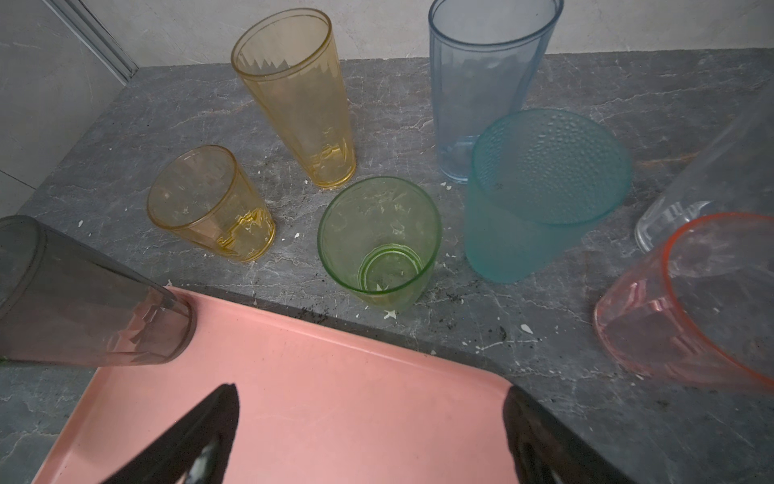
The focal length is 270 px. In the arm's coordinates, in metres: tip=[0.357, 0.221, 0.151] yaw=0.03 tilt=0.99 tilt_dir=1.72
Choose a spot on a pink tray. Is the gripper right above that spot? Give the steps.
Pink tray: pixel (358, 410)
Going straight down, the gripper lands at: (398, 400)
Offset right in the image ≈ -0.032 m
Offset up in the image ≈ -0.006 m
Image right, in the arm's axes = (cos(yaw), sin(yaw)) = (cos(0.03), sin(0.03)) = (1.000, 0.030)
Image up, in the arm's axes = (-sin(yaw), cos(yaw)) = (-0.030, 1.000)
Move = offset right · image right + offset up · image up = -0.032 · (1.000, 0.030) + (-0.006) · (-0.030, 1.000) = (-0.032, -0.007) m
New position = tip + move = (0.357, 0.221) + (-0.032, -0.007) = (0.325, 0.214) m
Length of the move = √((-0.032)² + (-0.007)²) = 0.033 m
Lined up (within 0.02 m)? 0.033 ≥ 0.02, so no
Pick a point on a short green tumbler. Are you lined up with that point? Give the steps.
Short green tumbler: pixel (399, 249)
Going straight down, the gripper lands at: (398, 400)
Offset right in the image ≈ 0.008 m
Offset up in the image ≈ 0.122 m
Image right, in the arm's axes = (cos(yaw), sin(yaw)) = (cos(0.03), sin(0.03)) = (1.000, 0.030)
Image up, in the arm's axes = (-sin(yaw), cos(yaw)) = (-0.030, 1.000)
Move = offset right · image right + offset up · image up = 0.008 · (1.000, 0.030) + 0.122 · (-0.030, 1.000) = (0.004, 0.122) m
New position = tip + move = (0.357, 0.221) + (0.004, 0.122) = (0.361, 0.343) m
Length of the move = √(0.004² + 0.122²) = 0.122 m
Lined up (within 0.02 m)? 0.122 ≥ 0.02, so no
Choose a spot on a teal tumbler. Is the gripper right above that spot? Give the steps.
Teal tumbler: pixel (565, 168)
Going straight down, the gripper lands at: (398, 400)
Offset right in the image ≈ 0.127 m
Offset up in the image ≈ 0.125 m
Image right, in the arm's axes = (cos(yaw), sin(yaw)) = (cos(0.03), sin(0.03)) = (1.000, 0.030)
Image up, in the arm's axes = (-sin(yaw), cos(yaw)) = (-0.030, 1.000)
Move = offset right · image right + offset up · image up = 0.127 · (1.000, 0.030) + 0.125 · (-0.030, 1.000) = (0.123, 0.129) m
New position = tip + move = (0.357, 0.221) + (0.123, 0.129) = (0.480, 0.350) m
Length of the move = √(0.123² + 0.129²) = 0.178 m
Lined up (within 0.02 m)? 0.178 ≥ 0.02, so no
